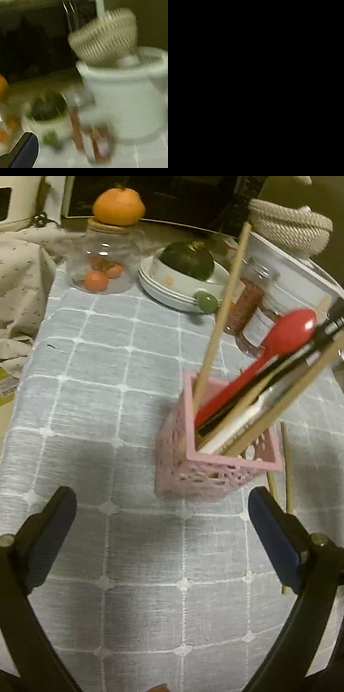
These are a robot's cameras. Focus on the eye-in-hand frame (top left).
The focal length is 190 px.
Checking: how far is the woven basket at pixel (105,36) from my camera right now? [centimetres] around 40.4 centimetres
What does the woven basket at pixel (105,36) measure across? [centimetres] around 10.7 centimetres
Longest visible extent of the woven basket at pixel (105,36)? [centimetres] around 16.4 centimetres
